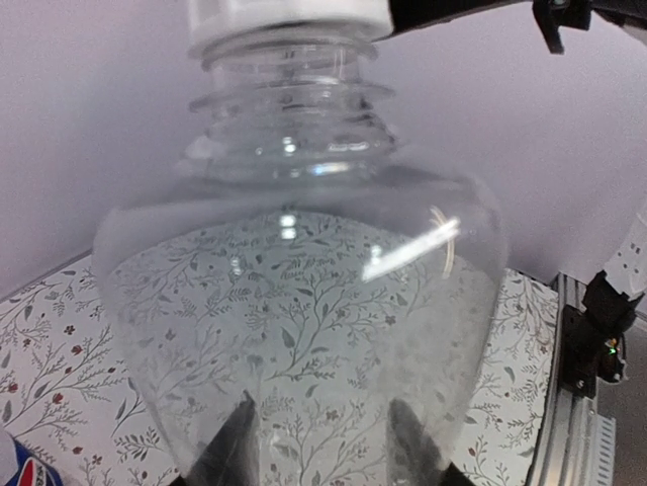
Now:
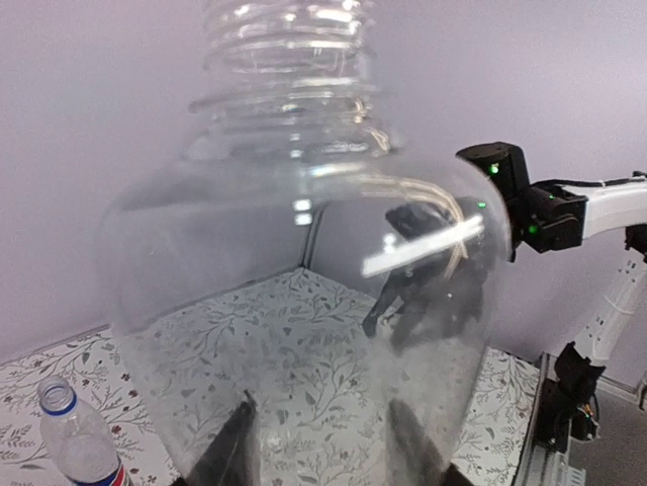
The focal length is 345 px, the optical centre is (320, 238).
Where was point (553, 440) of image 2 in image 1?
[581, 383]
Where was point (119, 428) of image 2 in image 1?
[61, 396]
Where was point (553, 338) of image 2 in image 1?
[571, 257]
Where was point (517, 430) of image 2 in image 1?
[539, 370]
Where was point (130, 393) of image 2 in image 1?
[74, 349]
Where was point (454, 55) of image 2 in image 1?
out of view
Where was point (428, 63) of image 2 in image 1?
out of view
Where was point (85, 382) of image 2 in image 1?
[26, 342]
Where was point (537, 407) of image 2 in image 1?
[559, 340]
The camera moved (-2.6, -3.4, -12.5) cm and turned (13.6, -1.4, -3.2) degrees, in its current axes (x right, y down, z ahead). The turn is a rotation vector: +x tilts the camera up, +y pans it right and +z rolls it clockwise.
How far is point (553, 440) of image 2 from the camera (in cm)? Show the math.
In image 1: (581, 383)
Lens distortion: too large to triangulate
Estimated depth ≈ 42.3 cm
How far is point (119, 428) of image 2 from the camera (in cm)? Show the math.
In image 1: (61, 396)
Lens distortion: too large to triangulate
Estimated depth ≈ 37.7 cm
